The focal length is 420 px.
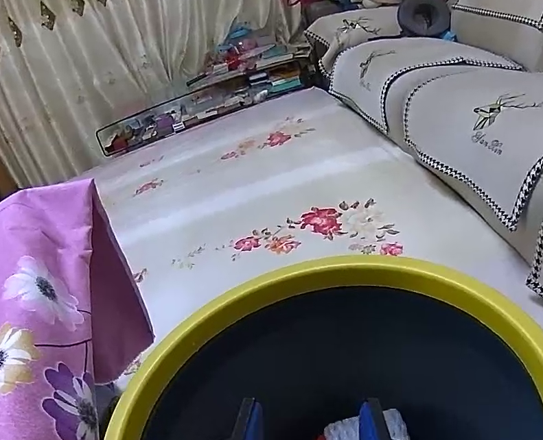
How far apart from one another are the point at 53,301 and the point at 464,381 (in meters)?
0.27

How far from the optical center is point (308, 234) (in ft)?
3.66

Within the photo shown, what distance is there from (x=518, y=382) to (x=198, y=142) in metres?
1.98

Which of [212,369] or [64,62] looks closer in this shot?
[212,369]

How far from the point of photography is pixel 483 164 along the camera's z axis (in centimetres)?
83.4

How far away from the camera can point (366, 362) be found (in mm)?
253

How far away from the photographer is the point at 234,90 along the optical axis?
7.667 feet

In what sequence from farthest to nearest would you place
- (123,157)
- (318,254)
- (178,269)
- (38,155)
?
(38,155) → (123,157) → (178,269) → (318,254)

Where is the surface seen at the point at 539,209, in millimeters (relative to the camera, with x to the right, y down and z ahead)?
(484, -42, 665)

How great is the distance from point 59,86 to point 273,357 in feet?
8.92

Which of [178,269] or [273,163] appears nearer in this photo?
[178,269]

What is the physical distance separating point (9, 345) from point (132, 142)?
2268mm

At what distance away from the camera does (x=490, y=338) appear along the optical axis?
191mm

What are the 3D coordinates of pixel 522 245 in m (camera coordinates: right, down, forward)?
(0.502, 0.032, 0.747)

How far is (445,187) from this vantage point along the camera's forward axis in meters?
1.13

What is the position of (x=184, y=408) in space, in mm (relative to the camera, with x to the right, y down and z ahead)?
(-52, 106, 223)

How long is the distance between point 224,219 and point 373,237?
0.49 meters

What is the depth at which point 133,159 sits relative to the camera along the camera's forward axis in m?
2.16

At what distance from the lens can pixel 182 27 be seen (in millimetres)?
2441

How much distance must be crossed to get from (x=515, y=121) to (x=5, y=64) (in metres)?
2.74

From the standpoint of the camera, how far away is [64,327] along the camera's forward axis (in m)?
0.25

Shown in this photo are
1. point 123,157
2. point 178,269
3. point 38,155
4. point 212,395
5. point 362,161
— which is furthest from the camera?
point 38,155

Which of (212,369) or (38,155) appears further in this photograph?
(38,155)
